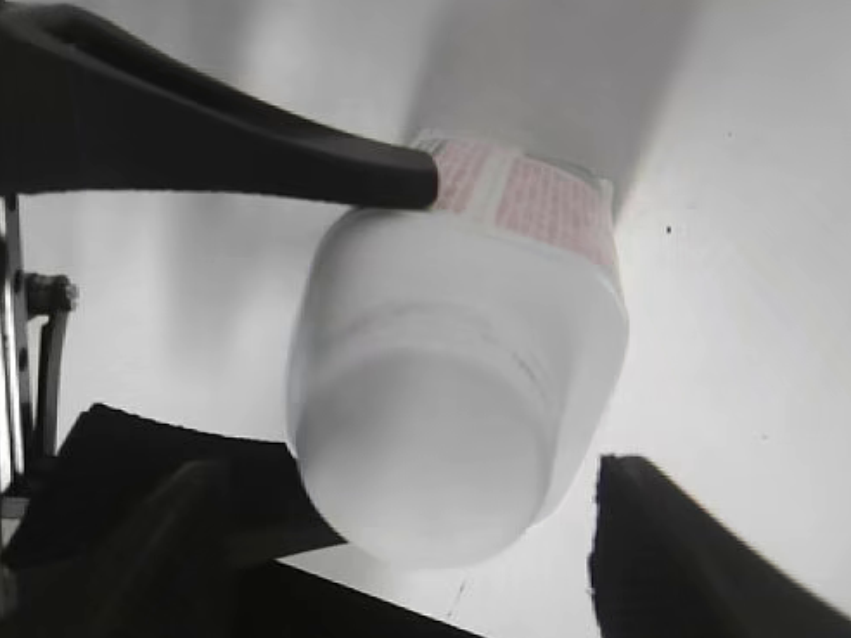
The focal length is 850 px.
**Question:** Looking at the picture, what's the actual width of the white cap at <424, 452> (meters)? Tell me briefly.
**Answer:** The estimated width of the white cap at <424, 452> is 0.036 meters.

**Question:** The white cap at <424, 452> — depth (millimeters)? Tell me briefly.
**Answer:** From the lens, the white cap at <424, 452> is about 121 millimeters away.

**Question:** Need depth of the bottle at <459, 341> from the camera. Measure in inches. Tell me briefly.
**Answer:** From where the picture was taken, the bottle at <459, 341> is about 4.8 inches away.

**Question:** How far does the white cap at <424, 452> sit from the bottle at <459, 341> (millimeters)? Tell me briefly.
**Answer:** Straight-line distance, the bottle at <459, 341> to the white cap at <424, 452>: 17 millimeters.

